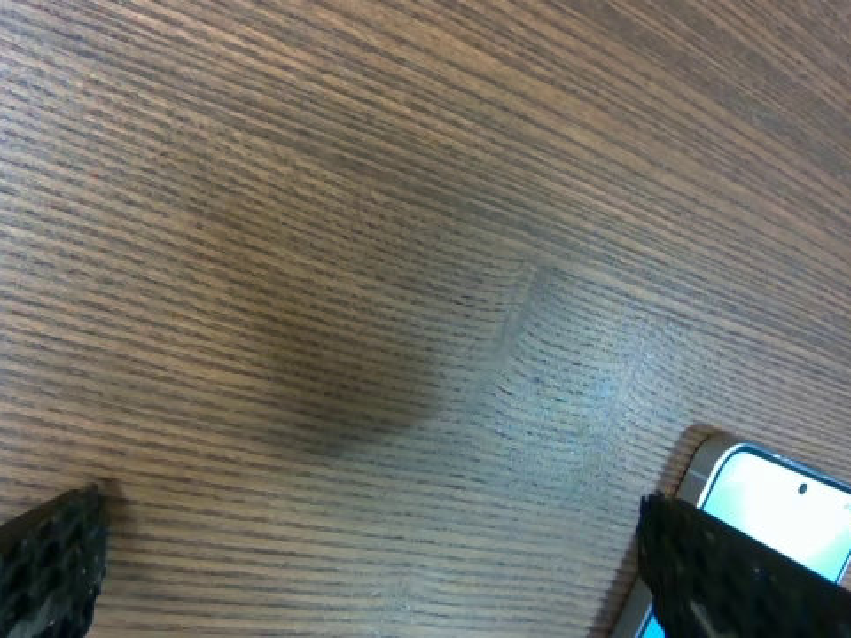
Should the jaws be shifted right to match up with the phone at <777, 498>? Return JSON.
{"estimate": true}
How much farther forward along the gripper's pointing direction is the phone at <777, 498> than the fingertips, in centimetres? Round it. Return JSON.
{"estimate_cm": 5}
